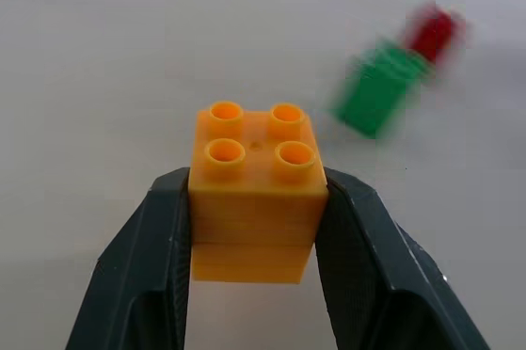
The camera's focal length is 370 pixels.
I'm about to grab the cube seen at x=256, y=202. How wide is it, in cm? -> 3.1 cm
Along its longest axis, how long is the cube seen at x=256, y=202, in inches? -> 1.8 in
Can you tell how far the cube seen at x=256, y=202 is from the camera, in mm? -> 84 mm
